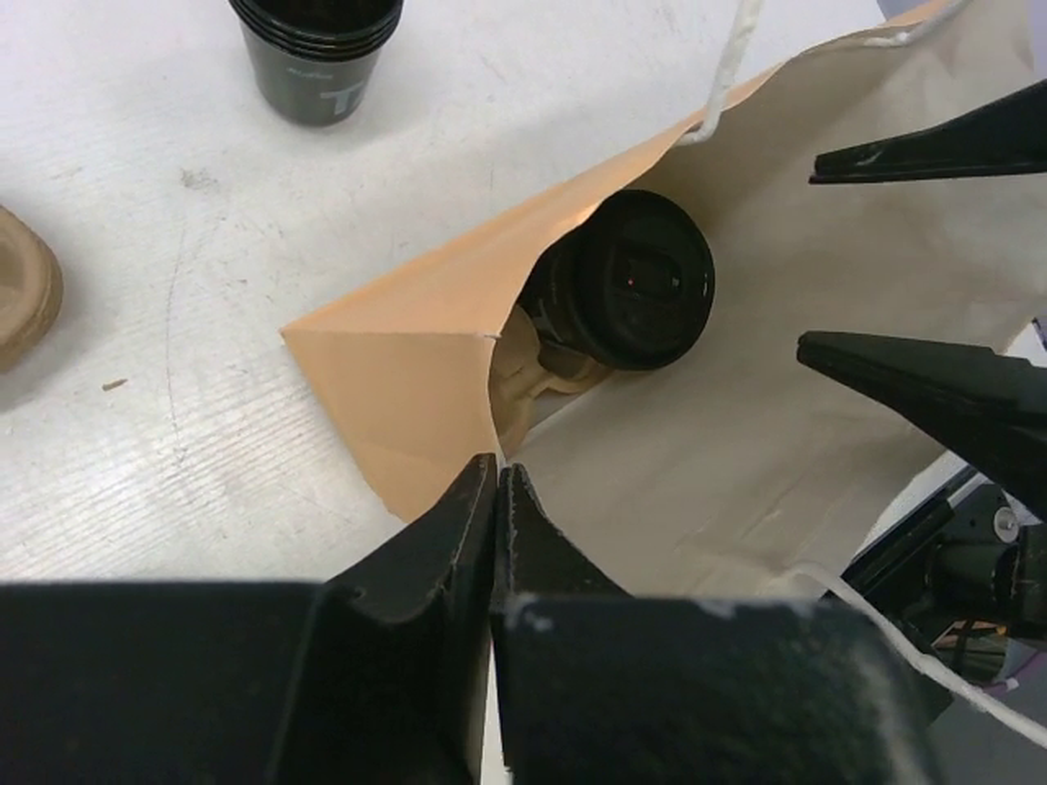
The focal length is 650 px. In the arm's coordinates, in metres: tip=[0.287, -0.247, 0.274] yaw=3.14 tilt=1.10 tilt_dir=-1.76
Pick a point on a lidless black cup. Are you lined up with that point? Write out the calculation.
Lidless black cup: pixel (314, 49)
Going straight down, the gripper lands at: (371, 499)
Offset right in the picture ≈ -0.051 m
Offset up in the picture ≈ 0.217 m
Picture right, in the arm's axes = (cos(yaw), sin(yaw)) = (cos(3.14), sin(3.14)) = (-1.000, 0.002)
Picture up, in the arm's axes = (-sin(yaw), cos(yaw)) = (-0.002, -1.000)
Move = offset right · picture right + offset up · picture up = -0.051 · (-1.000, 0.002) + 0.217 · (-0.002, -1.000) = (0.051, -0.217) m
Goal = tip + move = (0.287, -0.247) + (0.051, -0.217) = (0.338, -0.464) m
Distance to move = √(0.051² + (-0.217)²) = 0.223 m
Lined up (within 0.02 m)? 0.223 ≥ 0.02, so no
